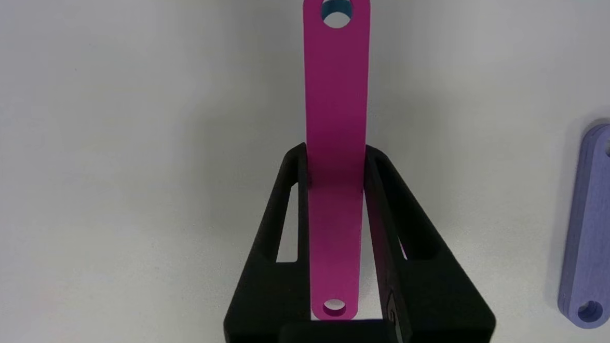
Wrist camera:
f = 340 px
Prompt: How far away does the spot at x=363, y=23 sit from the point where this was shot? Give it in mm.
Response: Its depth is about 97 mm.

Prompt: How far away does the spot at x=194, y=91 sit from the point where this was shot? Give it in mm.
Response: Its depth is about 142 mm.

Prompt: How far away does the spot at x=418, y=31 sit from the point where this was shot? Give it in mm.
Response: Its depth is about 134 mm.

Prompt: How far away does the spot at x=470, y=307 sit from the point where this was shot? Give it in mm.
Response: Its depth is about 66 mm.

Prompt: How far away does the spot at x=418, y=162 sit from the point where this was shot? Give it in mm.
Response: Its depth is about 142 mm.

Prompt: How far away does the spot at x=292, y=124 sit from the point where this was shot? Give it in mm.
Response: Its depth is about 142 mm.

